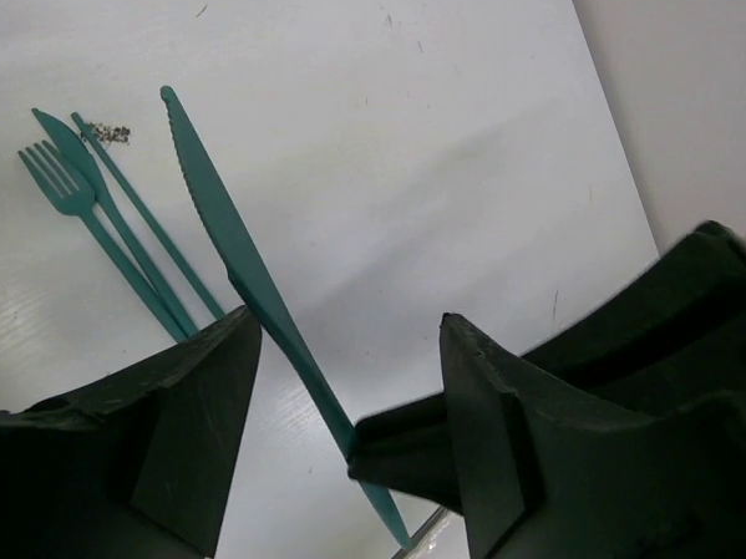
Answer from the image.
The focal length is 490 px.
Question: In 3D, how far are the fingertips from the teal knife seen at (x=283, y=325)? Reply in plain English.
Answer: I estimate 0.026 meters.

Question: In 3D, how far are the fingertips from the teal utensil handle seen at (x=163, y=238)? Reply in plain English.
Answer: I estimate 0.215 meters.

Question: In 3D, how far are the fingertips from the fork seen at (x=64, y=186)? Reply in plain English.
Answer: I estimate 0.232 meters.

